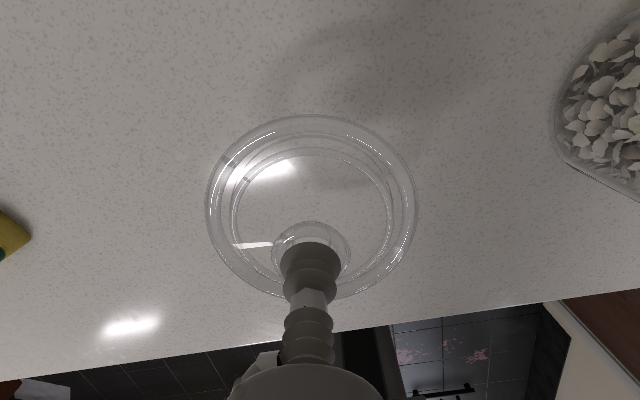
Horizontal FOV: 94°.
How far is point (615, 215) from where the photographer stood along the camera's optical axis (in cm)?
25.0

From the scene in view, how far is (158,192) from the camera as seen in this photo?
0.778ft

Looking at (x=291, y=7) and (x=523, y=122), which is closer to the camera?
(x=291, y=7)

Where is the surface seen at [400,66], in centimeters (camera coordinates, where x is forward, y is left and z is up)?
(19.6, -5.3, 8.8)

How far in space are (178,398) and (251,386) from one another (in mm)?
2408

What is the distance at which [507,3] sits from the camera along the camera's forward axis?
181mm

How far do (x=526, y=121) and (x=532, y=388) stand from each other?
7.592ft

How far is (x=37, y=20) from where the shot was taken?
0.183 meters

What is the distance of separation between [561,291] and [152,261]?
387 millimetres

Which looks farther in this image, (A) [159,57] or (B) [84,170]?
(B) [84,170]

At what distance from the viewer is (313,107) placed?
0.208 metres

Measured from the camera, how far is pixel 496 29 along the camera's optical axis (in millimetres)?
187

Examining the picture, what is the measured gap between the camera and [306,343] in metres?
0.083

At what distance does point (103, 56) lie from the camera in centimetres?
19.2

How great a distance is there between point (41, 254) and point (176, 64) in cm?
21.7

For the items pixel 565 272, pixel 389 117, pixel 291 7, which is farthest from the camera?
pixel 565 272

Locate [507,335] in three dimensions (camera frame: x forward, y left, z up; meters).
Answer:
(1.668, -1.050, -0.759)

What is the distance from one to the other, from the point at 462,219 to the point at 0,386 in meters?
2.507

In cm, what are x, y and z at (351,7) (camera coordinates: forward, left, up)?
(18.1, -1.9, 11.7)

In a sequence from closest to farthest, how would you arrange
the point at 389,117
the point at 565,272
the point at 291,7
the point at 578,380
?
1. the point at 291,7
2. the point at 389,117
3. the point at 565,272
4. the point at 578,380

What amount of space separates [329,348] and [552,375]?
213.6cm

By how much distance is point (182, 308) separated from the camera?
0.296m
